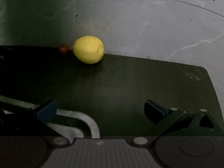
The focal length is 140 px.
1. How wide does the lemon at <88, 49> measure in m?
0.055 metres.
2. If you measured straight from the lemon at <88, 49> to the small round fruit at <63, 49> with a ruler, what would you get in m?
0.078 metres.
3. Say how far the tray at <80, 117> is from the table at <136, 80>. Give it in m.
0.117 metres.
